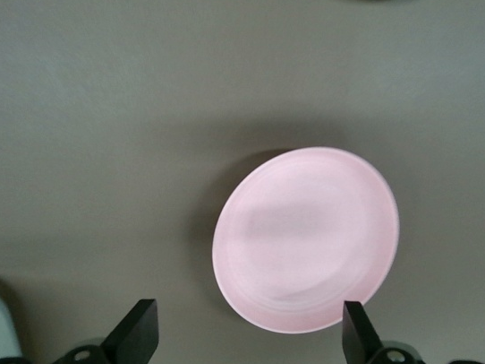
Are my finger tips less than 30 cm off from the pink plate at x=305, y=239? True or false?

True

